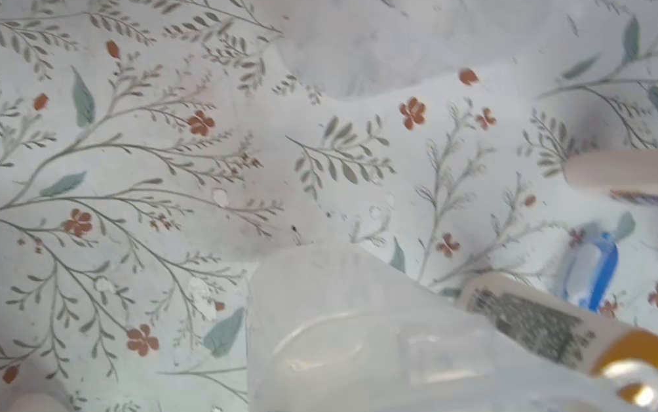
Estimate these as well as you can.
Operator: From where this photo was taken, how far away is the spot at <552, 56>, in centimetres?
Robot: 28.1 centimetres.
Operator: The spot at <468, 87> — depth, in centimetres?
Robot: 27.3 centimetres.
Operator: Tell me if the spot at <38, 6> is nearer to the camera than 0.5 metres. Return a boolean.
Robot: True
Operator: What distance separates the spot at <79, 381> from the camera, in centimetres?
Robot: 24.3 centimetres.
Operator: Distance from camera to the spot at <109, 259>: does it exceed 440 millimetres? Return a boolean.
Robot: False
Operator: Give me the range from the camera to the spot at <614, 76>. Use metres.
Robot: 0.290 metres.
